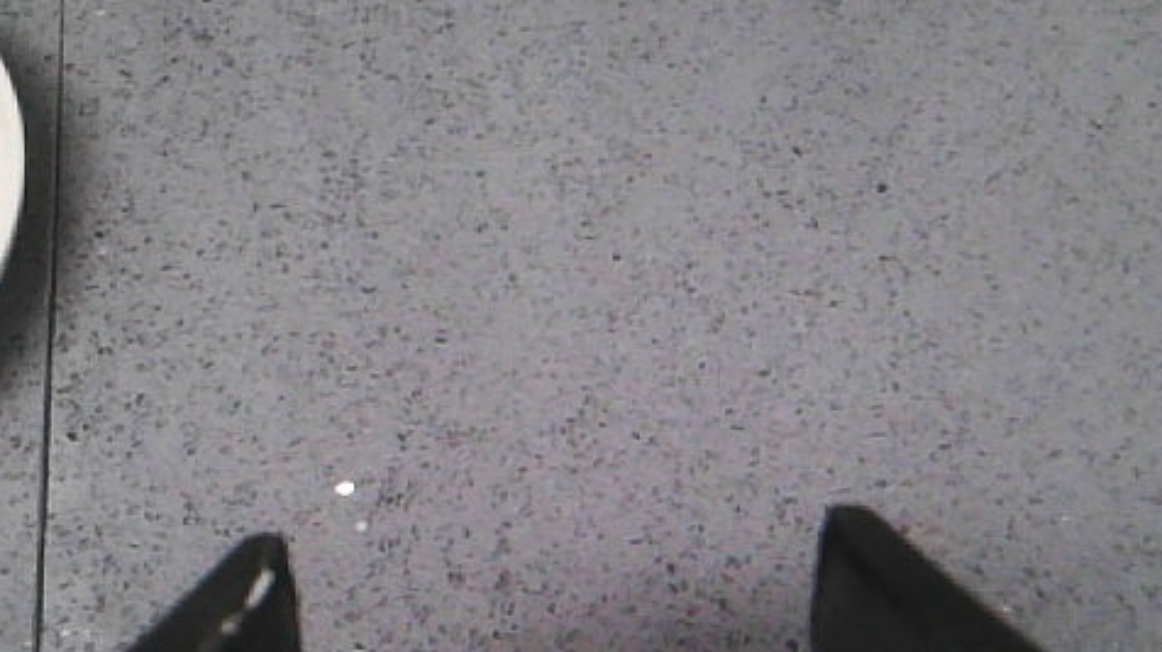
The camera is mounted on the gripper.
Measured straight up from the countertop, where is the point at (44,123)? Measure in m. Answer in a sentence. Measured up from the countertop, the point at (44,123) is at 0.000 metres.
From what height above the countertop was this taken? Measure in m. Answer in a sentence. The camera is 0.289 metres above the countertop.
